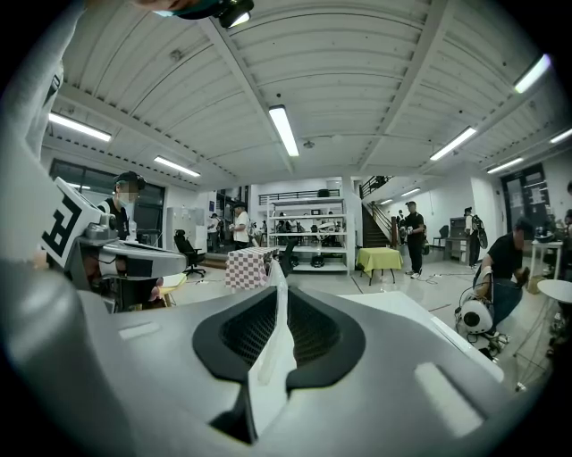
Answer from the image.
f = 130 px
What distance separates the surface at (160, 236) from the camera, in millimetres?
3515 mm

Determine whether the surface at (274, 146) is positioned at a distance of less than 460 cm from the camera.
yep

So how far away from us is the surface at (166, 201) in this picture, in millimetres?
3552 mm

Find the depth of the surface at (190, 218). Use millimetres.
3993 mm

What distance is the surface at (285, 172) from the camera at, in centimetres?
395.5 cm

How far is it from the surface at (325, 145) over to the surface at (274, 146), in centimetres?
110.5 cm

